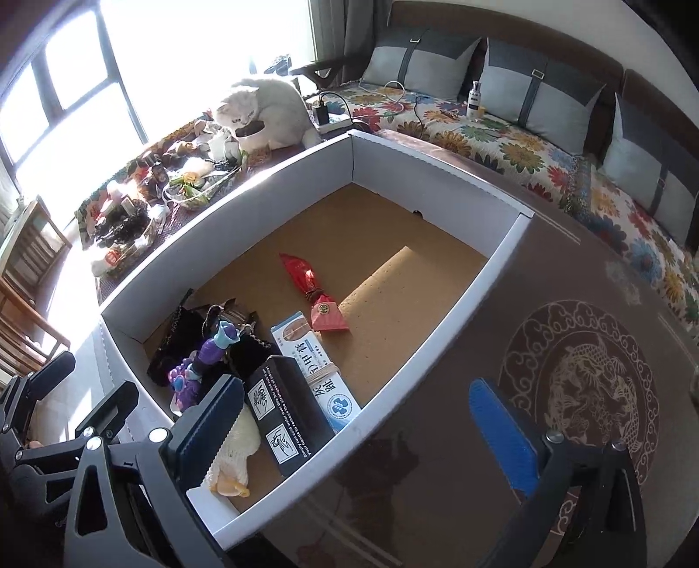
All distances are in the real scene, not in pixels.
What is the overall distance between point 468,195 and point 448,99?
41.37 inches

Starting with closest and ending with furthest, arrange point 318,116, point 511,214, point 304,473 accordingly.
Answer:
point 304,473
point 511,214
point 318,116

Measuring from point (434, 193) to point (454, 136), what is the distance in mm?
573

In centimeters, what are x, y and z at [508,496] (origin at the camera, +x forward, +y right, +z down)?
(18.9, 16.1, 20.5)

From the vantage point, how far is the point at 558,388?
24.2 cm

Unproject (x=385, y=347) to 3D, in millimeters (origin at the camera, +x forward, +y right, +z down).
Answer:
(281, 34, 51)

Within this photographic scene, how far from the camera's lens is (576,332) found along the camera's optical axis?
27.6 cm

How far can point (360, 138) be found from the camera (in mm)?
361

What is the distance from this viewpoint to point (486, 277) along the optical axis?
0.21m

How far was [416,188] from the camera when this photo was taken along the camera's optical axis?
1.183 feet

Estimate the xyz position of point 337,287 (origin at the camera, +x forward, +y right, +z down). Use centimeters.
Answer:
(32.7, -2.0, -1.5)

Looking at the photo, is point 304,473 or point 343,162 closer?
point 304,473

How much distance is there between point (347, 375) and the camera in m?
0.27

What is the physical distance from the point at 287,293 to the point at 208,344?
0.434 ft

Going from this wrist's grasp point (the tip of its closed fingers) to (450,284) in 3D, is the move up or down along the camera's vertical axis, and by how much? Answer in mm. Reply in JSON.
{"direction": "up", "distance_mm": 56}

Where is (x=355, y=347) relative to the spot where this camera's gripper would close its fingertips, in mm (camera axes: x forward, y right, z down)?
(156, 1, 14)

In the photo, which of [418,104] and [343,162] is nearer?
[343,162]

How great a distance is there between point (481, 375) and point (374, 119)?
0.91 meters

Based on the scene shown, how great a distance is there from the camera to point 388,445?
236 mm

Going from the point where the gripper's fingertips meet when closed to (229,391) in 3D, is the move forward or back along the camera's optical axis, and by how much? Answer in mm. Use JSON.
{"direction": "back", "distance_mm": 39}

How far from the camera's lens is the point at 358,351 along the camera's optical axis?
0.925 feet

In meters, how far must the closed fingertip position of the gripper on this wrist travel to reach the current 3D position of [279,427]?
0.11

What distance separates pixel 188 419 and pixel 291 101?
2.570 feet

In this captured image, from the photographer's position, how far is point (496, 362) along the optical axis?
0.27m

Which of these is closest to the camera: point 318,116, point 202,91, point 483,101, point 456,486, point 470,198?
point 456,486

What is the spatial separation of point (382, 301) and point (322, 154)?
0.23 metres

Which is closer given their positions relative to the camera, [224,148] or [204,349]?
[204,349]
